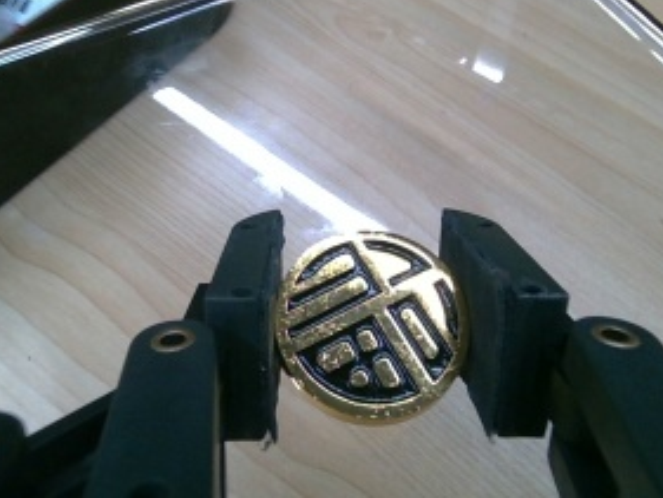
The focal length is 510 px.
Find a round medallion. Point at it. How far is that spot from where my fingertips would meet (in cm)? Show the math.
Where the fingertips would meet: at (358, 244), depth ≈ 11.2 cm
Round medallion: at (369, 312), depth ≈ 8.3 cm
Forward = object depth − fingertip depth = 8.3 − 11.2 = -2.9 cm
Right of the fingertips ≈ 0.0 cm
Down from the fingertips ≈ 0.9 cm
Total distance = √(forward² + right² + down²) = √((-2.9)² + 0.0² + 0.9²) = 3.0 cm
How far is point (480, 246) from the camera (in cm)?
8.6
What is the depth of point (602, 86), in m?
0.251
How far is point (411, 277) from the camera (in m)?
0.087
